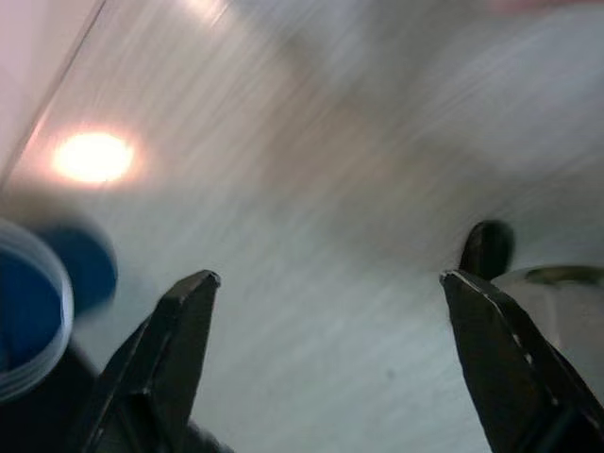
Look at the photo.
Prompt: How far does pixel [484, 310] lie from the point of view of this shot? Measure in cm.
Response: 8.9

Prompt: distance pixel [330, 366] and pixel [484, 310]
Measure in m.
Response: 0.621

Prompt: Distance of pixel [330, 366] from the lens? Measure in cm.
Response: 66.8

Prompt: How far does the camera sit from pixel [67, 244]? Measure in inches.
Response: 29.2

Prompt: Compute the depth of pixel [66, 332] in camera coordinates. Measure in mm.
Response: 678

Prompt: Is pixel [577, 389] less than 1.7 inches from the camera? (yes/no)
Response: no

